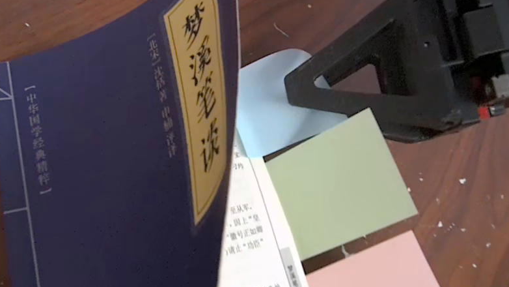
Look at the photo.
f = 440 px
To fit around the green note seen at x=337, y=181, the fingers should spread 5.8 centimeters.
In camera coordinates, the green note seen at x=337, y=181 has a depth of 22.4 centimeters.
